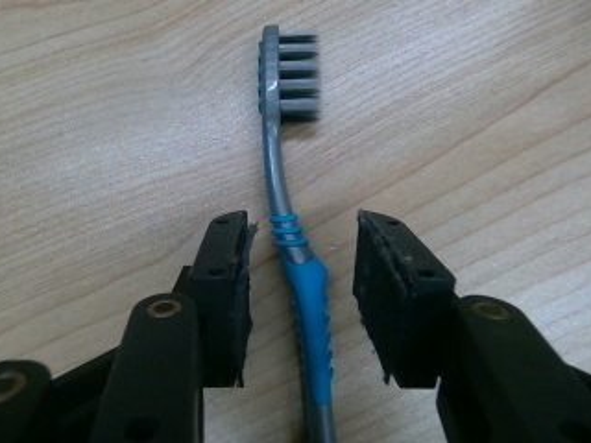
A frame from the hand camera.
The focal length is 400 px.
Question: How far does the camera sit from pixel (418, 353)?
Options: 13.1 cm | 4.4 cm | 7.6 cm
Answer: 7.6 cm

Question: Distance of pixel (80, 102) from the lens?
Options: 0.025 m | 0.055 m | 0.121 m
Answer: 0.121 m

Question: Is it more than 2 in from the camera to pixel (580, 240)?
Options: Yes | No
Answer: Yes

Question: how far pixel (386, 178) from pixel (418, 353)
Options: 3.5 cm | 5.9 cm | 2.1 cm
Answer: 5.9 cm

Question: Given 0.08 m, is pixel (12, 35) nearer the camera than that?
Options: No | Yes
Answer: No

